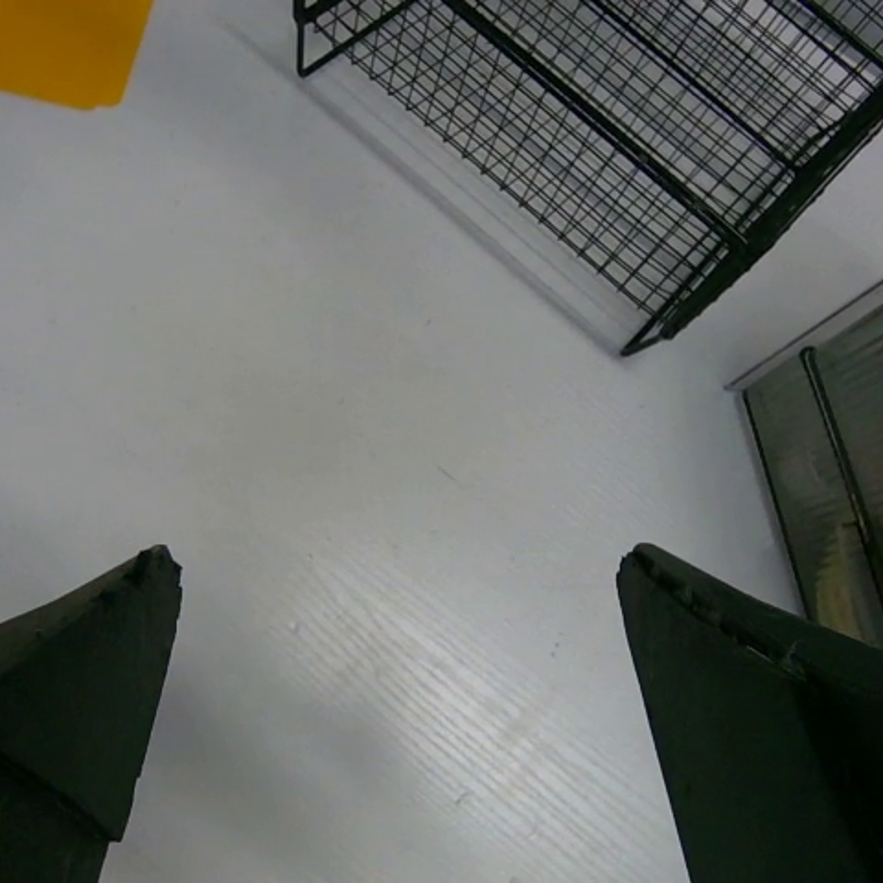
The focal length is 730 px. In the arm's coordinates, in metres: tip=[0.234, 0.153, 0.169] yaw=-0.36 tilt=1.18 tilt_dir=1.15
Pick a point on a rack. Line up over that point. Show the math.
Rack: at (665, 133)
Where the gripper would land: (332, 630)
Error right in the picture ≈ 0.192 m
Error up in the picture ≈ 0.286 m
Picture right, in the arm's axes = (cos(yaw), sin(yaw)) = (cos(-0.36), sin(-0.36)) = (0.936, -0.352)
Picture up, in the arm's axes = (-sin(yaw), cos(yaw)) = (0.352, 0.936)
Move = error right × picture right + error up × picture up = 0.192 × (0.936, -0.352) + 0.286 × (0.352, 0.936) = (0.280, 0.200) m
Goal = tip + move = (0.234, 0.153) + (0.280, 0.200) = (0.514, 0.353) m
Distance to move = √(0.280² + 0.200²) = 0.344 m
Already lined up (within 0.02 m)? 0.344 ≥ 0.02, so no
